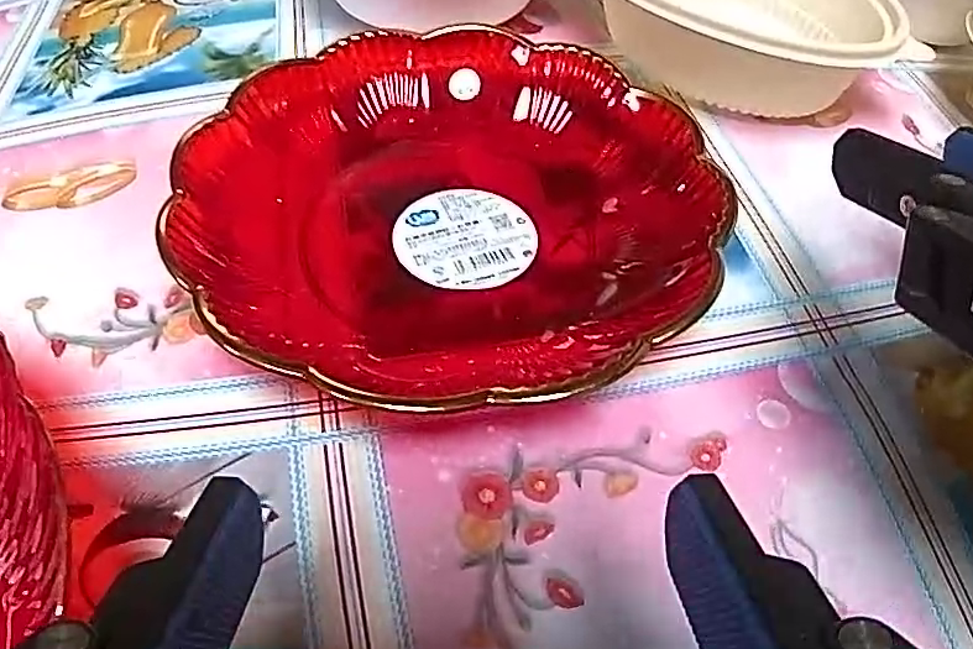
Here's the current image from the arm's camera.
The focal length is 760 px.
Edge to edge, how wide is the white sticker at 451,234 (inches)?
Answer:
roughly 1.8 in
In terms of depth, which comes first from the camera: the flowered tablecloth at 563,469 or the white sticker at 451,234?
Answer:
the flowered tablecloth
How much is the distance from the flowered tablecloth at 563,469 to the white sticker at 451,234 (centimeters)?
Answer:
roughly 8.5 cm
